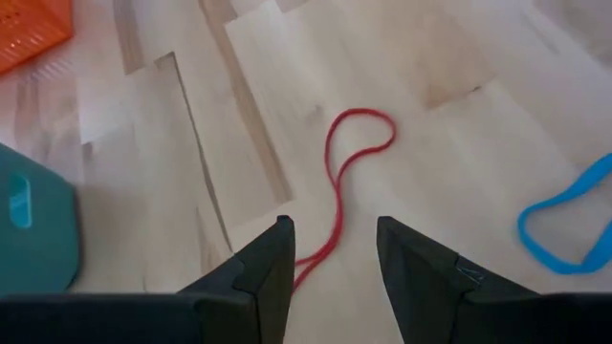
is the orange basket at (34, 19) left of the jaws Yes.
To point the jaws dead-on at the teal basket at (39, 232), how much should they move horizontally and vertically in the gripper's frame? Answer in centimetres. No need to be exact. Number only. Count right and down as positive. -15, 3
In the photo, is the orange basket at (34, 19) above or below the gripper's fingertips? Above.
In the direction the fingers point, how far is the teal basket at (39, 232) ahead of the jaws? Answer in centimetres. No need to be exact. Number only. 5
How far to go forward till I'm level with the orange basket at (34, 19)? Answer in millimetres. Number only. 179
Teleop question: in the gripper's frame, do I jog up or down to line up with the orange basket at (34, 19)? up
